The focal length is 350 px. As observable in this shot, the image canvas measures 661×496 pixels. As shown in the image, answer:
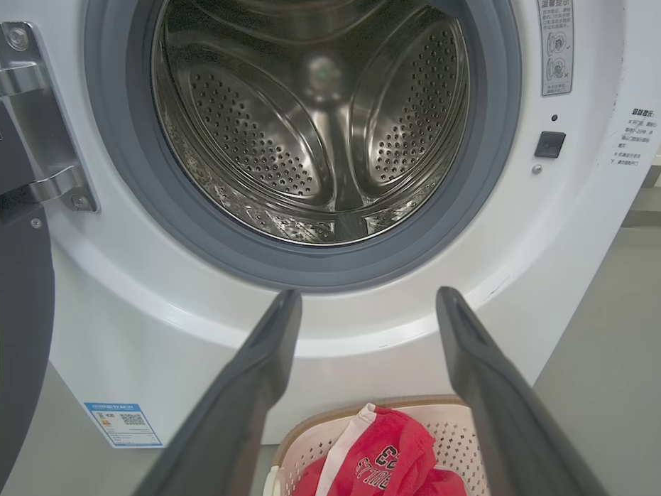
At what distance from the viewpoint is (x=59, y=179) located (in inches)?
10.66

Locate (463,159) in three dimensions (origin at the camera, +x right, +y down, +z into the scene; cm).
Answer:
(11.7, -7.8, 29.7)

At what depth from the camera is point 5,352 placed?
24.8cm

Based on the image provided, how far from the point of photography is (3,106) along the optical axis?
225mm

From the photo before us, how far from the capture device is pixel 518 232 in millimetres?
319

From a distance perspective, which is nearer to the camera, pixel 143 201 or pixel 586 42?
pixel 586 42

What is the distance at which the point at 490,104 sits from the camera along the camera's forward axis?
25.5cm

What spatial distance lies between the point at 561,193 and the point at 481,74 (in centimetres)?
13.0

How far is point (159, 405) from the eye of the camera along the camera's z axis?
45.6 cm

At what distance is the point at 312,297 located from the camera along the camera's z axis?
375 millimetres

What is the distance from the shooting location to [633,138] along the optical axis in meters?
0.25

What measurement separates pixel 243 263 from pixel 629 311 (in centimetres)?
88.2

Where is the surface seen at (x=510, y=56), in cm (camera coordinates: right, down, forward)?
(12.8, -13.8, 23.3)

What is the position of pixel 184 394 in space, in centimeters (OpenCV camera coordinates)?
(-17.5, 17.6, 44.0)

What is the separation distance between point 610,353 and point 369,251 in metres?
0.63

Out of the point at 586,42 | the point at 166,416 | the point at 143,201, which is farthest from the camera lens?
the point at 166,416

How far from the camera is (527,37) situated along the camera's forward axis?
0.746 ft

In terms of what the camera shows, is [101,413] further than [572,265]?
Yes

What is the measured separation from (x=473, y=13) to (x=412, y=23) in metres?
0.28

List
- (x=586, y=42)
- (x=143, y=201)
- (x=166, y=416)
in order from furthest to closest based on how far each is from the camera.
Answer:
(x=166, y=416)
(x=143, y=201)
(x=586, y=42)

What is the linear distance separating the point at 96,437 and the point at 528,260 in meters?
0.65

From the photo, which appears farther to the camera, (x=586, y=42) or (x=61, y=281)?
(x=61, y=281)

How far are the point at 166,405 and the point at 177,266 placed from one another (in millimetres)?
217
